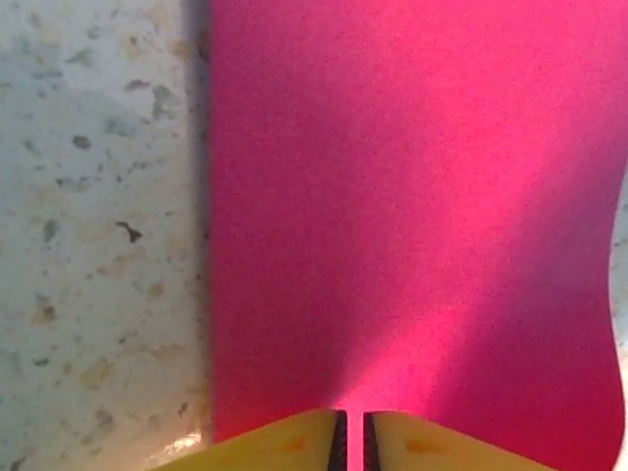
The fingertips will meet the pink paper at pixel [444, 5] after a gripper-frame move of 1.1 cm right, 6.0 cm up and 1.8 cm forward.
